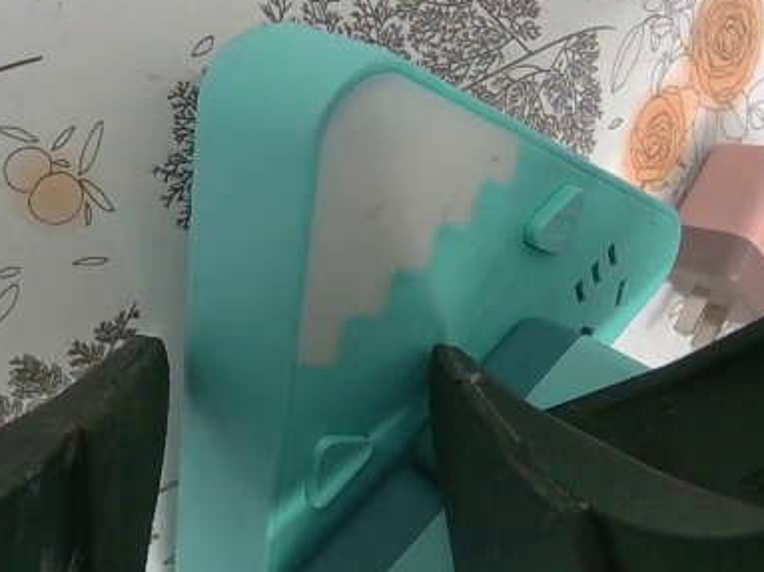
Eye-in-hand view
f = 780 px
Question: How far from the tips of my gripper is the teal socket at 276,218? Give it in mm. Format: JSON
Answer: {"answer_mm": 39}

